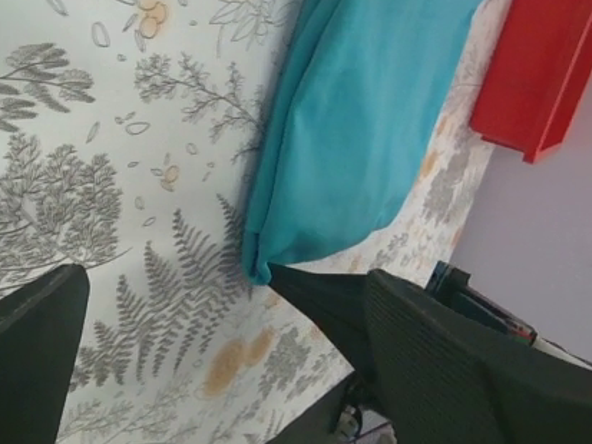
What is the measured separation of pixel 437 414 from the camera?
98mm

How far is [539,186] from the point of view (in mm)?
878

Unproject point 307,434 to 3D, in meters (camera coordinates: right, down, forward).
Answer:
(0.011, 0.215, 0.577)

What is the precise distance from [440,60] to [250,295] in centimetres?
19.5

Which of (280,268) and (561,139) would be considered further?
(561,139)

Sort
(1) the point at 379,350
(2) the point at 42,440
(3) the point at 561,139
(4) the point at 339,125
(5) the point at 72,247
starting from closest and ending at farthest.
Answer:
(2) the point at 42,440 < (1) the point at 379,350 < (5) the point at 72,247 < (4) the point at 339,125 < (3) the point at 561,139

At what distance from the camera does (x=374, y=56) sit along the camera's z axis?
0.288 m

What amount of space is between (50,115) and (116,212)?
52 millimetres

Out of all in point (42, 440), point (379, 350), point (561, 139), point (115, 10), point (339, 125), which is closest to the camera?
point (42, 440)

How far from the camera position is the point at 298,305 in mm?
293

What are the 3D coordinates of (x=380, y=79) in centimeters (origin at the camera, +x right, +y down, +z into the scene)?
(4.4, -7.5, 30.2)

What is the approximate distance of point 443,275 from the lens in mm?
307

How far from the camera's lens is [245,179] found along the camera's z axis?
28.0 cm

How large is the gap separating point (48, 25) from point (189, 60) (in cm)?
6.6

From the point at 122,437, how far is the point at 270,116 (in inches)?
6.85

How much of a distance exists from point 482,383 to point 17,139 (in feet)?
0.453

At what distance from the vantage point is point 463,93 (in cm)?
59.2

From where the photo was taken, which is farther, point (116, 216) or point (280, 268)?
point (280, 268)

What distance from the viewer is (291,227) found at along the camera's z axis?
291 millimetres

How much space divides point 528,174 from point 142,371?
2.486 ft

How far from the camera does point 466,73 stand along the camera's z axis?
56.7 cm

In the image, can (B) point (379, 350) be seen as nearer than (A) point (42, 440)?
No

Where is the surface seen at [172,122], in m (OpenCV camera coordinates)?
(-0.048, -0.039, 0.214)
